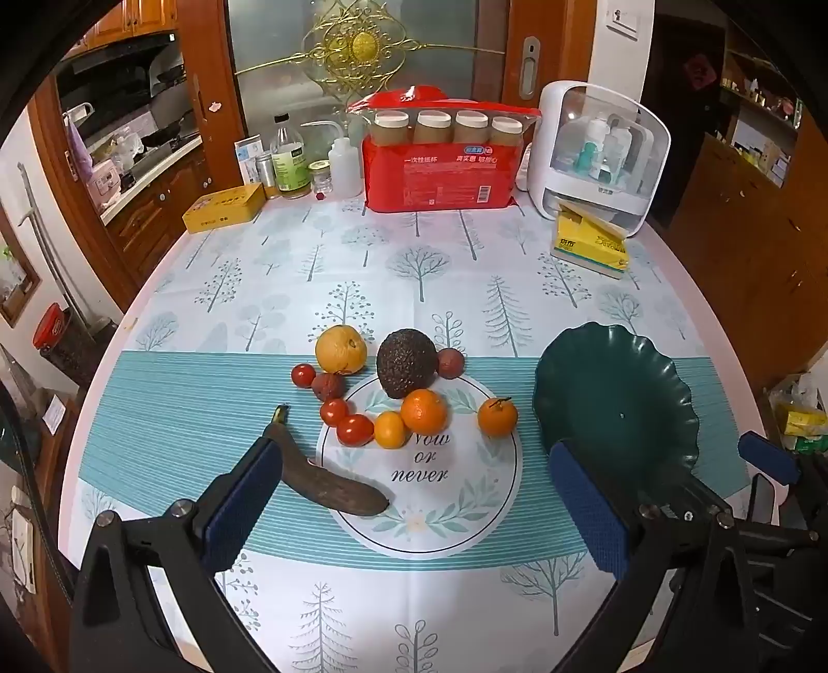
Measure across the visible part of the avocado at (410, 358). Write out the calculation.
Actual size ≈ 6.2 cm
Endpoints: (378, 373), (435, 348)
Apparent size = √((435 − 378)² + (373 − 348)²) = 62 px
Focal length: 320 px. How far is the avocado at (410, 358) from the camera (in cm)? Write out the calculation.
Distance from the camera = focal length × actual size / apparent size = 320 × 6.2 / 62 = 32.0 cm
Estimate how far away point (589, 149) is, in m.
0.452
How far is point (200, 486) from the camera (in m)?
0.259
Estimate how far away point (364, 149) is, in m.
0.438
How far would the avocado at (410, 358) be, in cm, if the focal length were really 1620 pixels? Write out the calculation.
Distance from the camera = focal length × actual size / apparent size = 1620 × 6.2 / 62 = 162.0 cm
